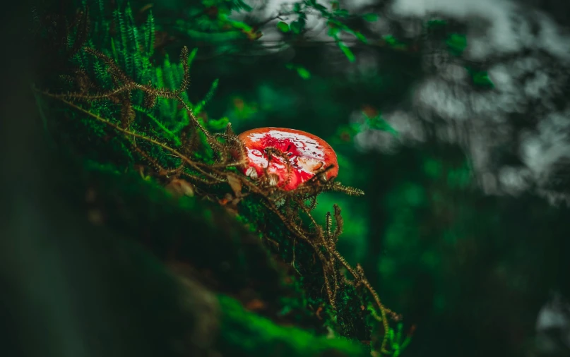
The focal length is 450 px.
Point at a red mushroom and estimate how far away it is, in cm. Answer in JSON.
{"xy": [287, 156], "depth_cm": 32.7}
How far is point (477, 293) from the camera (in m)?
0.465
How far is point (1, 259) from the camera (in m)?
0.209
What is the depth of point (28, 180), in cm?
21.7
